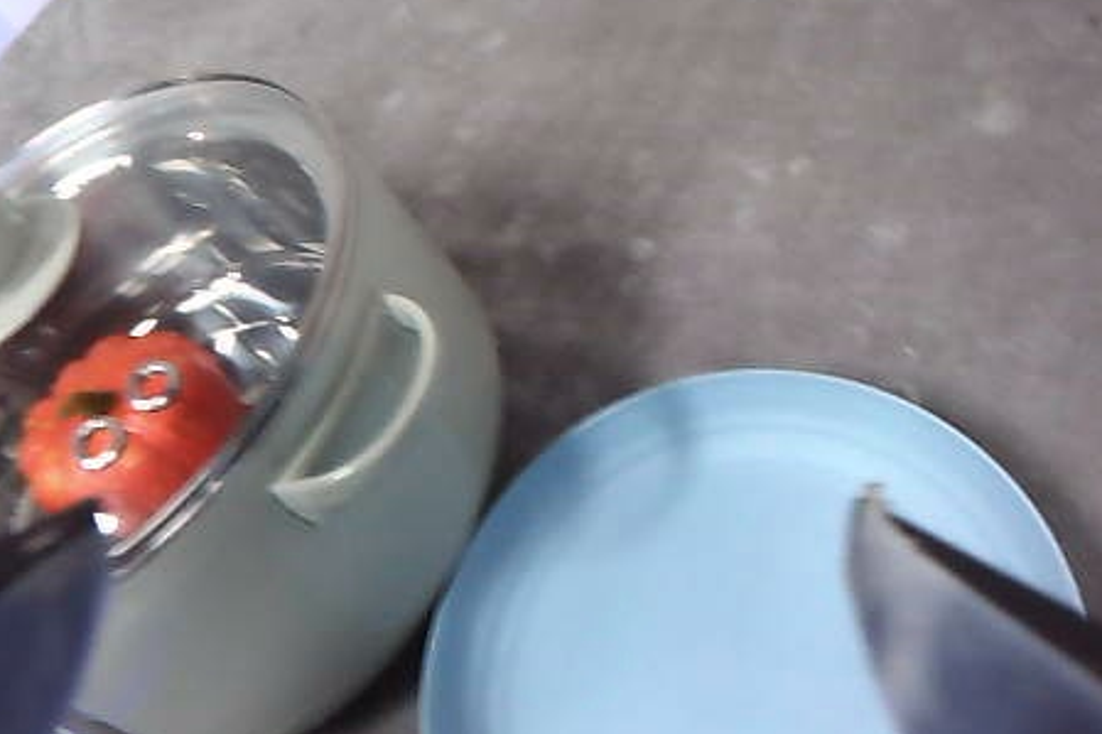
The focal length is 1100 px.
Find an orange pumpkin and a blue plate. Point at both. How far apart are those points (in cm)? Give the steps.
Orange pumpkin: at (136, 413), depth ≈ 39.7 cm
Blue plate: at (649, 683), depth ≈ 36.3 cm
Gap across the image ≈ 19.8 cm
Depth gap = 39.7 − 36.3 = 3.4 cm
Straight-line distance = √(gap across the image² + depth gap²) = √(19.8² + 3.4²) = 20.1 cm
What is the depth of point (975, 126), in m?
0.432
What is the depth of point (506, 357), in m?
0.471
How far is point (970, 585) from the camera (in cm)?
10.7
